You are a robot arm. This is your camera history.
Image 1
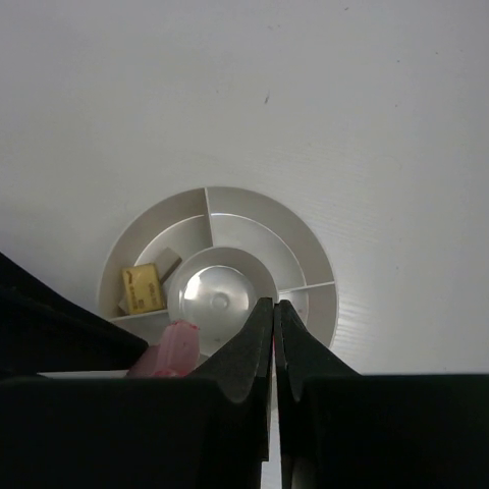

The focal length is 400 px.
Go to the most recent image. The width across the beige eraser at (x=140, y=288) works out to two centimetres.
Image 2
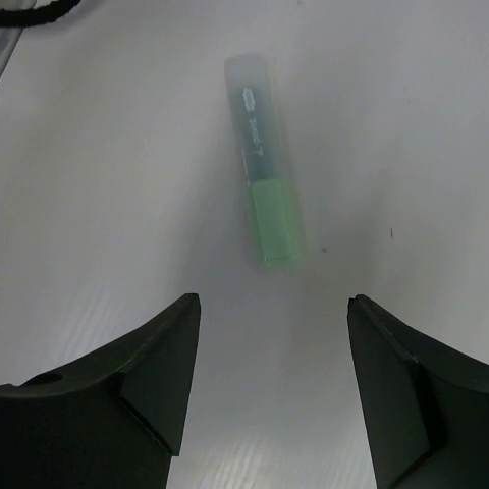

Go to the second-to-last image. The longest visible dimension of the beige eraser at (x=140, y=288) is three centimetres.
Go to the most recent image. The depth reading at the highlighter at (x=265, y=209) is twenty-two centimetres.
